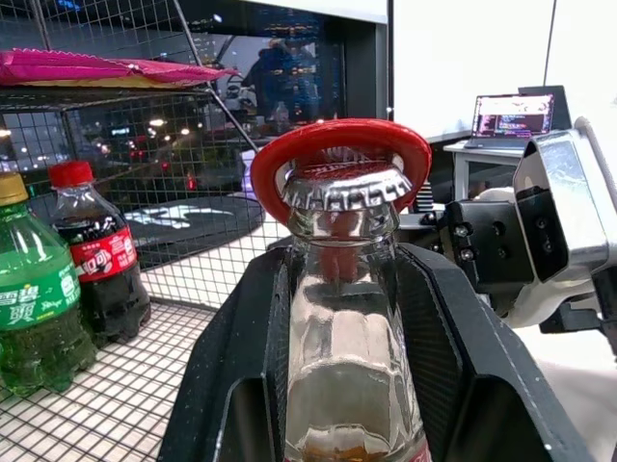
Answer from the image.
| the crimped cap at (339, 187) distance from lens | 0.08 meters. |
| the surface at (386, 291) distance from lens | 0.09 meters. |
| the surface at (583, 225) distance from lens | 0.11 meters. |
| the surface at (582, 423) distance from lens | 0.23 meters. |
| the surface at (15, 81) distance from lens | 0.16 meters. |
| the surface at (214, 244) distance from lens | 0.57 meters. |
